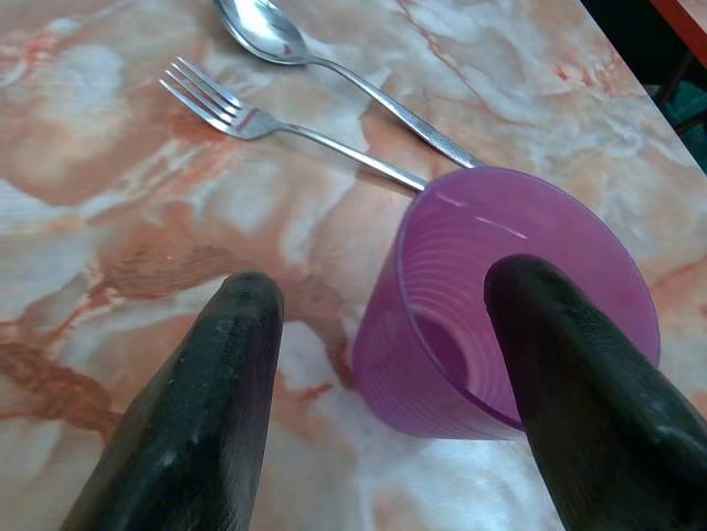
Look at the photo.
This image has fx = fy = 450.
Operator: I need the actual distance from the point at (x=94, y=65) to the point at (x=614, y=362), not the on-screen one.
A: 9.7 inches
B: 15.7 inches
Robot: A
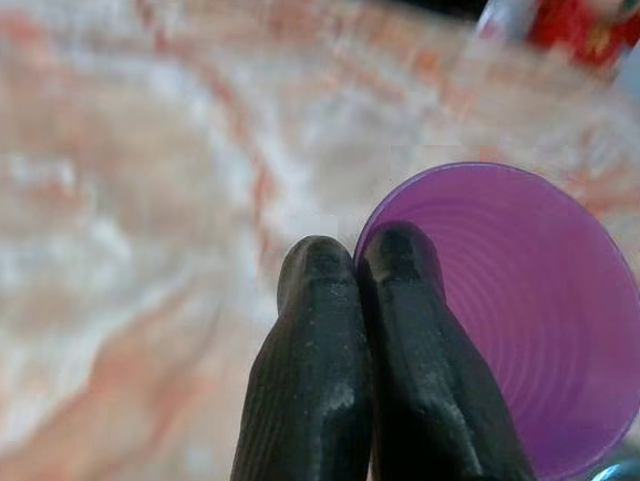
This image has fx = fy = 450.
Operator: I need the actual distance from the point at (x=352, y=205) to the point at (x=225, y=21), not the on-screen one.
A: 11.8 inches
B: 80.4 inches
C: 42.4 inches
D: 22.3 inches
Robot: A
